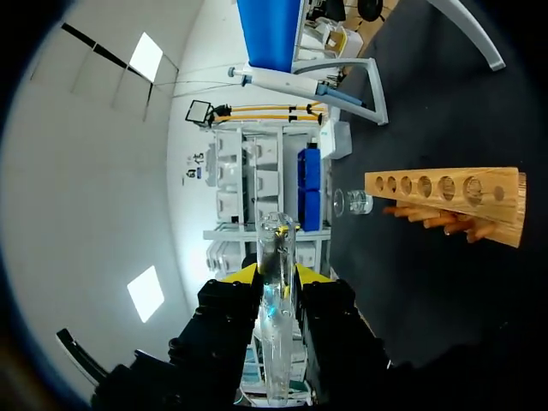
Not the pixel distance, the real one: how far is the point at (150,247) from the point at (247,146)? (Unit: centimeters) 185.0 cm.
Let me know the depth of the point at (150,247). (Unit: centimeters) 191.9 cm.
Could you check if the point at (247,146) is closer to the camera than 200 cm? Yes.
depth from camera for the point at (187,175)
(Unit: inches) 92.6 in.
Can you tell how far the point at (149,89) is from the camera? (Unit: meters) 1.603 m.
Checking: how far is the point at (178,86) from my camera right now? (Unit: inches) 86.4 in.
